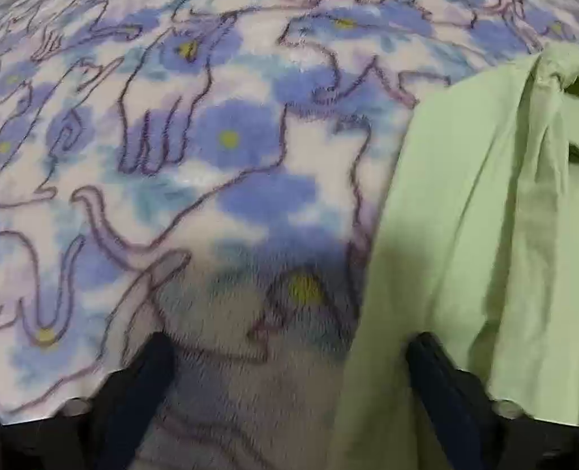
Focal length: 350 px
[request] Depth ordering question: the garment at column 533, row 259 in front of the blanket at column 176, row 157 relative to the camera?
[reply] Yes.
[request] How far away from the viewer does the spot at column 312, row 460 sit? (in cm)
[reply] ~9.3 cm.
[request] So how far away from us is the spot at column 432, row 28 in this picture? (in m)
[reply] ~0.169 m.
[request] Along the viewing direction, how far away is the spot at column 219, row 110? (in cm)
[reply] ~15.1 cm.
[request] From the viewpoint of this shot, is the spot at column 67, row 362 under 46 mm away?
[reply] No.
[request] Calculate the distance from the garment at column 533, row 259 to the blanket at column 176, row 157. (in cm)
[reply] ~14.9 cm.
